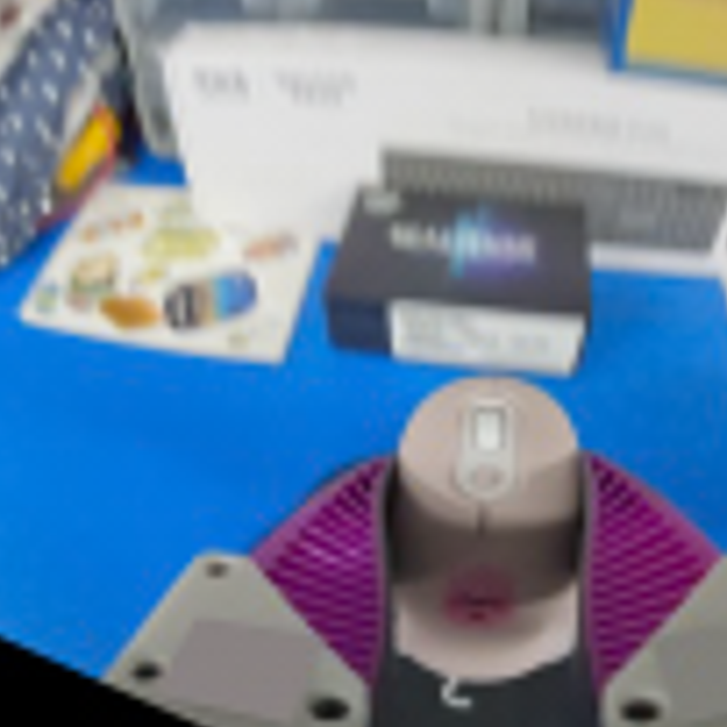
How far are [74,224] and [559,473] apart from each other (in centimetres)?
45.6

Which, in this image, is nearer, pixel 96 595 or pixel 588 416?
pixel 96 595

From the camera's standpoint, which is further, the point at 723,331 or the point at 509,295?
the point at 723,331

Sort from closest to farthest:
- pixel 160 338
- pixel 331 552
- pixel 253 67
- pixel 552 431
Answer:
pixel 331 552, pixel 552 431, pixel 253 67, pixel 160 338

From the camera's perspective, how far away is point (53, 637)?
27.6cm

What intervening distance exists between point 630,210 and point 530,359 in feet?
0.389

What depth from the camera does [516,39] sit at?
0.336 m

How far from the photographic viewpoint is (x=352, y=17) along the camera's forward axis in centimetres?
36.1

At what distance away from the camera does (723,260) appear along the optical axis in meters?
0.375

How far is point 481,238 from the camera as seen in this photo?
1.155ft

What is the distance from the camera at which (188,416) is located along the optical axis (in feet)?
1.173

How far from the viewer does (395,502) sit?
0.141 meters

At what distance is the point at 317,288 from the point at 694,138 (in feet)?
0.842

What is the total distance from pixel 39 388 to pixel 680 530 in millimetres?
383

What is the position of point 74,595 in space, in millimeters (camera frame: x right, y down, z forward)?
(-160, 133, 292)

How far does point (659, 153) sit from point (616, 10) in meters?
0.091

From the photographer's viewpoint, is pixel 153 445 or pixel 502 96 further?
pixel 153 445

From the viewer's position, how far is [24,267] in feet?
1.458

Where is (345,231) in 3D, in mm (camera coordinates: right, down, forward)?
(-11, -77, 365)

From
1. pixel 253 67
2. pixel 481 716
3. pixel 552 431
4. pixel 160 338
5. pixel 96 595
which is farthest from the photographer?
pixel 160 338

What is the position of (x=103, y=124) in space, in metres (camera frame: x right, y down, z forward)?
(-0.220, -0.179, 0.452)

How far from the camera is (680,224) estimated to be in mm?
360

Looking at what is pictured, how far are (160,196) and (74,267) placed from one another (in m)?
0.096
